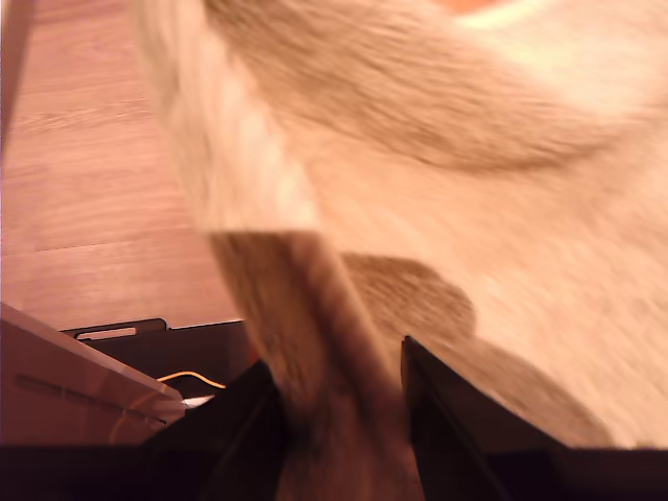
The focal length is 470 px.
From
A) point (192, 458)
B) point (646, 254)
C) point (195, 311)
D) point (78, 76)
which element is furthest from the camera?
point (78, 76)

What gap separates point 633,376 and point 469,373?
54mm

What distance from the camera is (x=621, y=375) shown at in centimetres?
16.1

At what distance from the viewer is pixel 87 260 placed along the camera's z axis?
105.2 cm

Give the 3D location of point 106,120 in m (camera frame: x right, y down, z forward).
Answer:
(-0.580, -0.324, 1.188)

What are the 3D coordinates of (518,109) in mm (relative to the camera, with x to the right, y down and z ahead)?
(70, -56, 187)

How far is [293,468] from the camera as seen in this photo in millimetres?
112

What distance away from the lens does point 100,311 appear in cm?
100.6

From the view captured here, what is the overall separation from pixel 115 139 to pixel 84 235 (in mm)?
255

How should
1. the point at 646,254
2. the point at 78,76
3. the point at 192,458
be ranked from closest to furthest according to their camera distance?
the point at 192,458, the point at 646,254, the point at 78,76

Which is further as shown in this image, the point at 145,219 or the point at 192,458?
the point at 145,219

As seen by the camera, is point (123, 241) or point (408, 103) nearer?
point (408, 103)

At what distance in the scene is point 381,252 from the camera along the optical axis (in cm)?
17.2

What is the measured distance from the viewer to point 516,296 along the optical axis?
173 mm

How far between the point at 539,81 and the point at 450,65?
0.041 meters

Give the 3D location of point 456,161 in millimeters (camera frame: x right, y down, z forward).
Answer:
(46, -35, 187)

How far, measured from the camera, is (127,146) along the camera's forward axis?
1154 millimetres

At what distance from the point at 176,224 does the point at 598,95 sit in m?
0.991

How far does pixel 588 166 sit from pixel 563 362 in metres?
0.080

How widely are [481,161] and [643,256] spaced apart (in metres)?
0.068

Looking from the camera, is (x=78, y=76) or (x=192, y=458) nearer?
(x=192, y=458)

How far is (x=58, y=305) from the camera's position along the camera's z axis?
1.018 metres

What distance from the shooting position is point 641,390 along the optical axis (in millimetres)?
158
